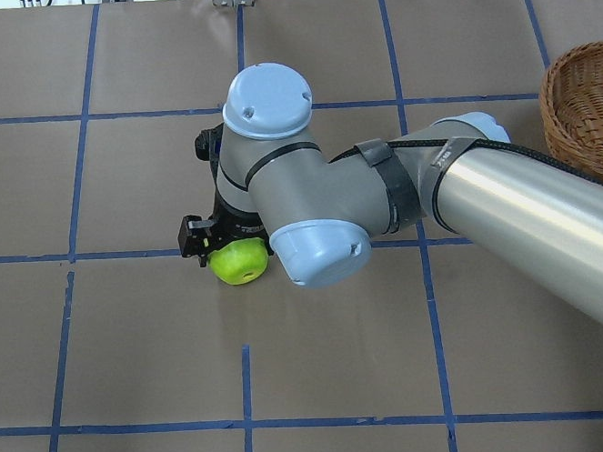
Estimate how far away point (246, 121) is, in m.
0.542
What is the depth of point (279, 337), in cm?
83.2
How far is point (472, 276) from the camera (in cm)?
85.3
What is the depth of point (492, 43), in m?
1.007
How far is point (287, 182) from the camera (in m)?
0.535
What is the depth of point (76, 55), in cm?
104.5
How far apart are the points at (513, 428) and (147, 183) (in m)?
0.588
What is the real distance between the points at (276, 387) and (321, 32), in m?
0.591
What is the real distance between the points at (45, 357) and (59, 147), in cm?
33.3
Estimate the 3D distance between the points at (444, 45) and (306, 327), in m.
0.523
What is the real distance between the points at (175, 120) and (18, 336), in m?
0.398
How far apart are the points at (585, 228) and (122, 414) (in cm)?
58.7
